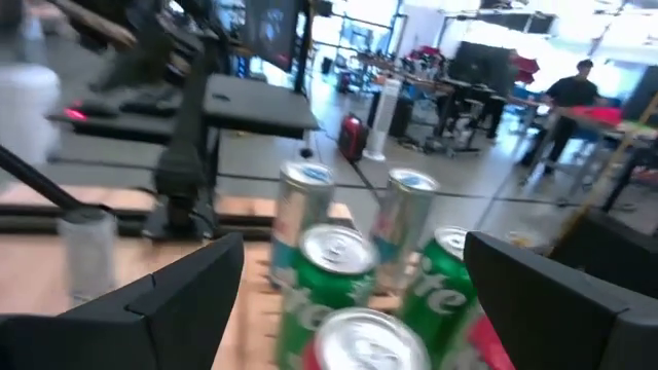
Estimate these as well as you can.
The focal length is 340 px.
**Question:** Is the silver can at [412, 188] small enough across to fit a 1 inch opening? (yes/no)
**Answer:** no

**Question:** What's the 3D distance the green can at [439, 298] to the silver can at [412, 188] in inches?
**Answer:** approx 4 inches

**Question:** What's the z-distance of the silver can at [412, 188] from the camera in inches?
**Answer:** The silver can at [412, 188] sits about 13 inches away.

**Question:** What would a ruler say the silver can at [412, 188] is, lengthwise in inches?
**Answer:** About 5 inches.

